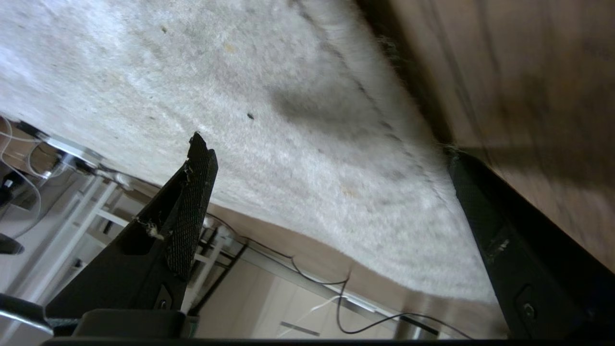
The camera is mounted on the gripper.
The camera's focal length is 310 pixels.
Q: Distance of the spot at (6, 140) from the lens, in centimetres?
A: 123.1 centimetres.
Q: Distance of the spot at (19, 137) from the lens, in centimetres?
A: 123.9 centimetres.
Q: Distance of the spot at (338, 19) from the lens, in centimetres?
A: 11.5 centimetres.
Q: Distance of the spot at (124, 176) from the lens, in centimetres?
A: 115.7 centimetres.
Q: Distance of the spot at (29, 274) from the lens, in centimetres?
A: 146.9 centimetres.
